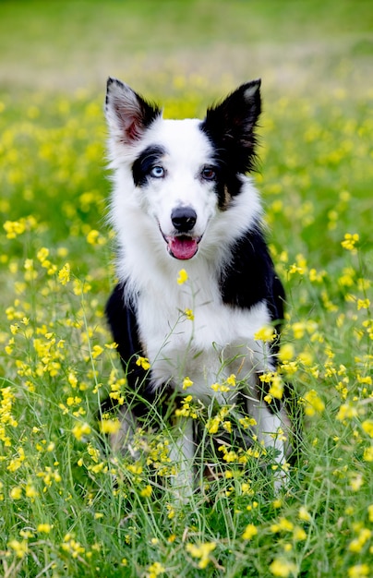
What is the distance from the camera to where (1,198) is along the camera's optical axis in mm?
6516

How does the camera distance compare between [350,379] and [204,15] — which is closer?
[350,379]

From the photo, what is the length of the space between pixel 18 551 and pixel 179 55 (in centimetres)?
1256

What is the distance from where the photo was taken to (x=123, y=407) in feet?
11.4

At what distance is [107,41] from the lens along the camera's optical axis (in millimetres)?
20359

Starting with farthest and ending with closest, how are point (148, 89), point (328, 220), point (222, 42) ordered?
point (222, 42), point (148, 89), point (328, 220)

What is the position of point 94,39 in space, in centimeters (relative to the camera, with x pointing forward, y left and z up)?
(2062, 281, 763)

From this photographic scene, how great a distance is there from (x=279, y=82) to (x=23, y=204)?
542 cm

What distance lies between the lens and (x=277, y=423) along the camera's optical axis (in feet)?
10.3

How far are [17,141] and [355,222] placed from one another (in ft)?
13.6

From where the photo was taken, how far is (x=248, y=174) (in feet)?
11.4

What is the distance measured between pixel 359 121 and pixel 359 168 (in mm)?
1615

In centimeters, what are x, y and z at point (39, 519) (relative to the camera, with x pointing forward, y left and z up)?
(240, 52, -82)

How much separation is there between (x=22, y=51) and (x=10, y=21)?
18.3 ft

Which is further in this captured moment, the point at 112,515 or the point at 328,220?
the point at 328,220

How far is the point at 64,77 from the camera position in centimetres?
1388

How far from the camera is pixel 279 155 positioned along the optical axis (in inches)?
291

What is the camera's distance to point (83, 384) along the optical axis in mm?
3004

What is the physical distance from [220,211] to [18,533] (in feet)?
5.48

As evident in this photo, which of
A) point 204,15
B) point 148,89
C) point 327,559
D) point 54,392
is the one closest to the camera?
point 327,559

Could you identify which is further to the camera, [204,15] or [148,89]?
[204,15]

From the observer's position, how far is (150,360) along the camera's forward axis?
3080 millimetres

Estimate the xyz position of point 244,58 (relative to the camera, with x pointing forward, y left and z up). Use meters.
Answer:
(11.48, -0.98, 3.92)
